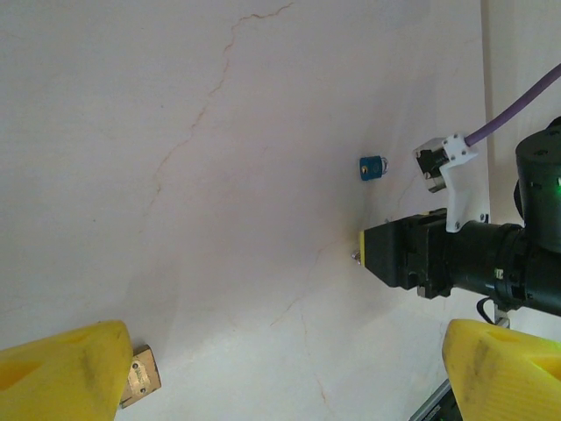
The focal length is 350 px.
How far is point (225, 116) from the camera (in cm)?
26.1
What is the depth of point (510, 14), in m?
0.57
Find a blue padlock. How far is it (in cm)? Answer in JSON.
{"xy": [374, 167], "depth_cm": 36.2}
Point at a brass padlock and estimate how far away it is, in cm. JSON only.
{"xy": [141, 377], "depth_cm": 21.5}
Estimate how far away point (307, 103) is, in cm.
31.2
